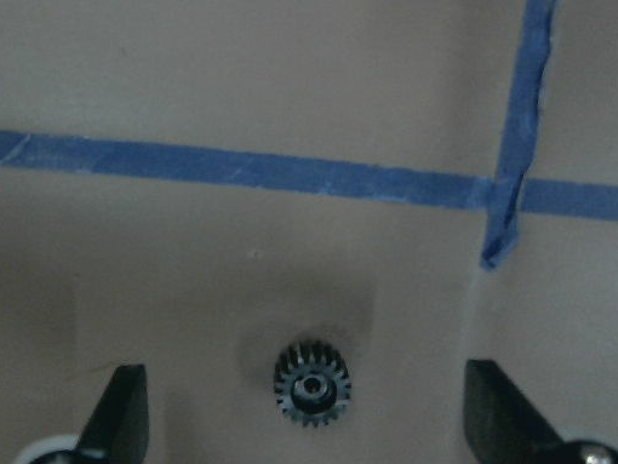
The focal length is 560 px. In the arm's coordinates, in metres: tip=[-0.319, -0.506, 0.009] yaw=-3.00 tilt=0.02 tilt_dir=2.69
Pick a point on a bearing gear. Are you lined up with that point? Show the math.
Bearing gear: at (313, 383)
Going straight down, the gripper lands at: (302, 378)
Gap right in the image: about 0.004 m
Gap up in the image: about -0.002 m
Image right, in the arm's axes = (cos(yaw), sin(yaw)) = (cos(-3.00), sin(-3.00)) = (-0.990, -0.141)
Image up, in the arm's axes = (-sin(yaw), cos(yaw)) = (0.141, -0.990)
Move = gap right * image right + gap up * image up = 0.004 * (-0.990, -0.141) + (-0.002) * (0.141, -0.990) = (-0.004, 0.001) m
New position = tip + move = (-0.319, -0.506) + (-0.004, 0.001) = (-0.323, -0.505) m
Length of the move = sqrt((-0.004)^2 + 0.001^2) = 0.004 m
Lined up (within 0.02 m)? 0.004 < 0.02, so yes
